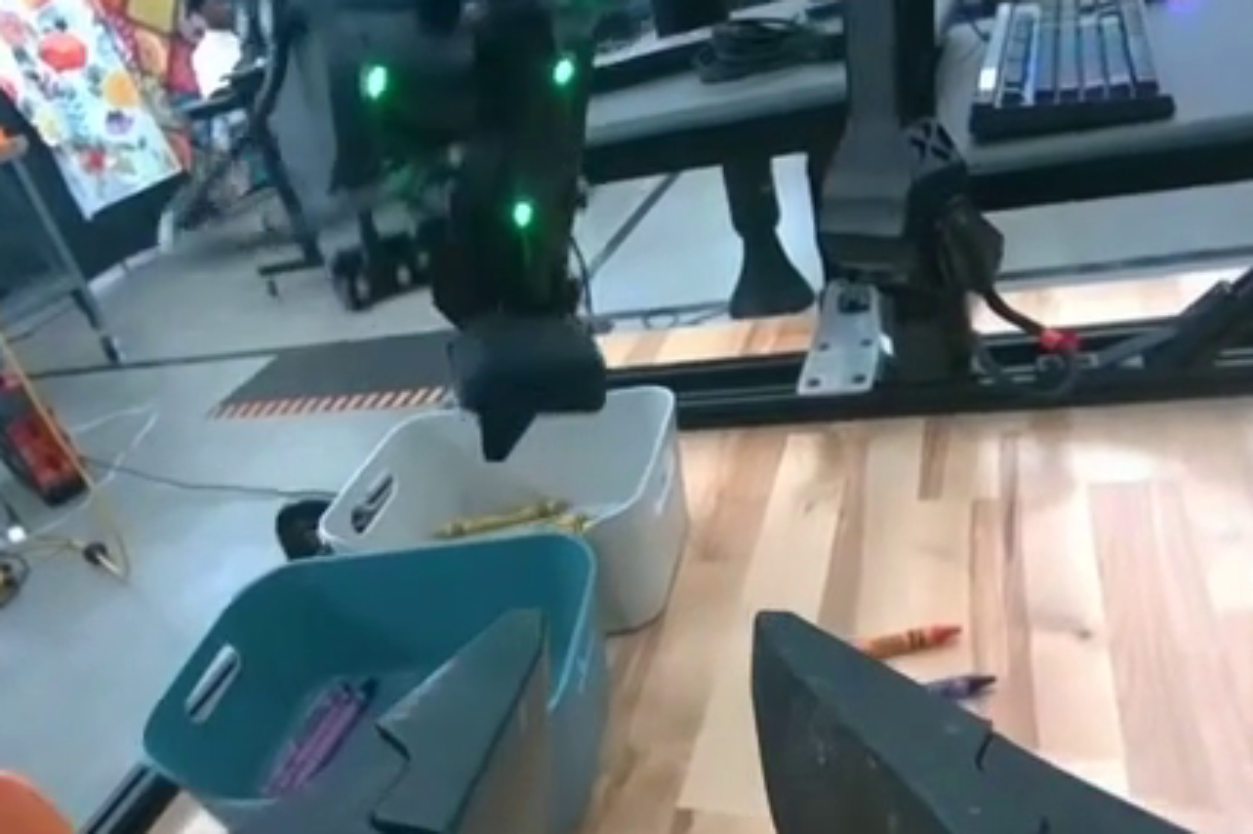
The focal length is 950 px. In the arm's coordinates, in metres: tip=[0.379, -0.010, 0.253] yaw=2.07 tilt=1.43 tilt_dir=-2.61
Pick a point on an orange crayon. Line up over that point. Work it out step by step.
Orange crayon: pixel (914, 639)
Where the gripper would land: below the picture
Gap right in the picture ≈ 0.103 m
Gap up in the picture ≈ 0.274 m
Picture right, in the arm's axes = (cos(yaw), sin(yaw)) = (cos(2.07), sin(2.07)) = (-0.479, 0.878)
Picture up, in the arm's axes = (-sin(yaw), cos(yaw)) = (-0.878, -0.479)
Move = gap right × picture right + gap up × picture up = 0.103 × (-0.479, 0.878) + 0.274 × (-0.878, -0.479) = (-0.290, -0.041) m
Goal = tip + move = (0.379, -0.010) + (-0.290, -0.041) = (0.089, -0.051) m
Length of the move = √((-0.290)² + (-0.041)²) = 0.293 m
Already lined up (within 0.02 m)? 0.293 ≥ 0.02, so no
